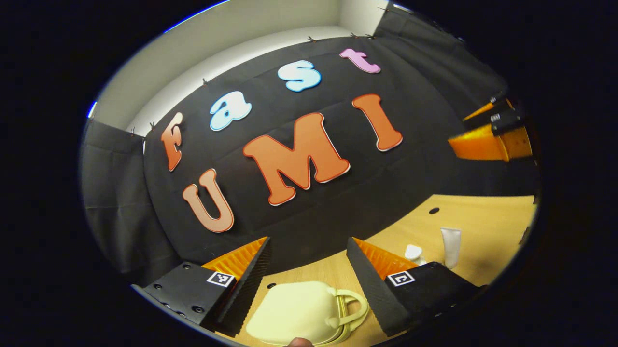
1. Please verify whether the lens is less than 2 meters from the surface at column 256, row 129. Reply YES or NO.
YES
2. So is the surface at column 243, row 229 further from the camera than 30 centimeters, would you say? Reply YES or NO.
YES
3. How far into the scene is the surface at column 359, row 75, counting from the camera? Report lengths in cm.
64.5 centimeters
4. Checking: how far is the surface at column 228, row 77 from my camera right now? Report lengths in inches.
25.2 inches
